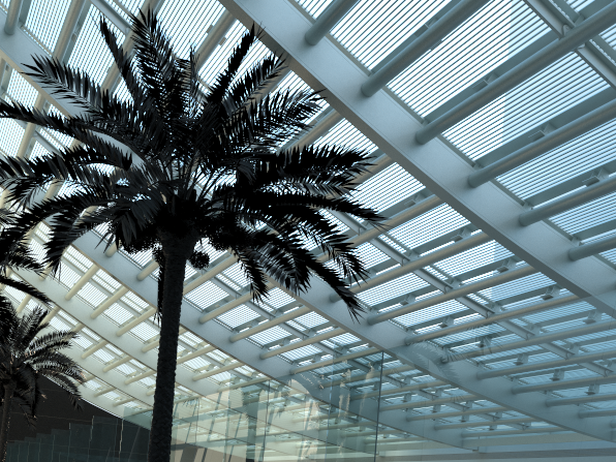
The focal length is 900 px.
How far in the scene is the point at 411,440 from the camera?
7634 millimetres

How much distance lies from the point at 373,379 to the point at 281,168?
342cm

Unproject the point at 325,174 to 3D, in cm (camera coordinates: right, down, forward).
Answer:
(21, -69, 1189)

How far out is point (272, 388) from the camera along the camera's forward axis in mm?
10823

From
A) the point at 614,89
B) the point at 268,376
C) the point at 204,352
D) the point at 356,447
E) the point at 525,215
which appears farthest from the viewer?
the point at 204,352

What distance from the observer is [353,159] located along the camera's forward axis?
11.7 metres

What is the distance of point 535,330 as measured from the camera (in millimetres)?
6458

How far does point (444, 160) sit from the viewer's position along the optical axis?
12.8 meters

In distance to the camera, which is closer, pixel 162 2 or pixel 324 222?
pixel 324 222

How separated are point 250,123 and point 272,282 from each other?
25.5 ft

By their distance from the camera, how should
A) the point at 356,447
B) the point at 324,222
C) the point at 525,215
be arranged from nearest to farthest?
the point at 356,447 → the point at 324,222 → the point at 525,215

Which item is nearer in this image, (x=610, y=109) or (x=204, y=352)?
(x=610, y=109)

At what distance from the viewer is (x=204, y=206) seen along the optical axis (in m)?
10.9

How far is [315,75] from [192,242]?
2.67m

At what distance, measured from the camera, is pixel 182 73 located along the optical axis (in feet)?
34.9

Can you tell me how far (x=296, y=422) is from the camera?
32.7 feet

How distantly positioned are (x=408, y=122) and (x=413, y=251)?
377 centimetres

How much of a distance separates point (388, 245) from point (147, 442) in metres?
5.49

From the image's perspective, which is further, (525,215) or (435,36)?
(525,215)

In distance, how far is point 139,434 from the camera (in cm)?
1572

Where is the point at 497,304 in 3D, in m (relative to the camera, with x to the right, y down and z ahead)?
(3.42, 1.32, 16.46)

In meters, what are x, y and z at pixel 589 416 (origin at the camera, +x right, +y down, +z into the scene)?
(1.82, 1.17, 5.73)

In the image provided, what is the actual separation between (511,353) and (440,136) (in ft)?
21.9
